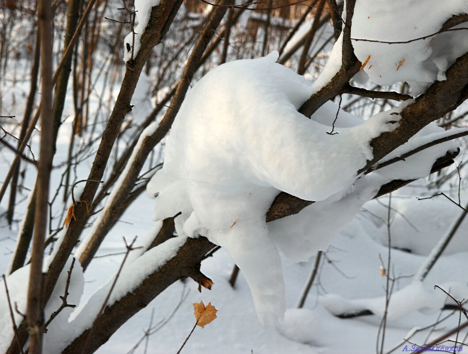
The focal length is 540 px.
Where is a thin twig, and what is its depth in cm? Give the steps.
Location: (62, 298)
Endpoints: (46, 332), (74, 257)
Size in the image = √((74 − 46)² + (332 − 257)²) = 80 px
Physical size ≈ 16.6 cm
Distance from the camera = focal length × physical size / size in the image = 540 × 16.6 / 80 = 112.0 cm
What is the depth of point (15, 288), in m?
1.402
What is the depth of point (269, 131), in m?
1.135
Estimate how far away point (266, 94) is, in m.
1.181
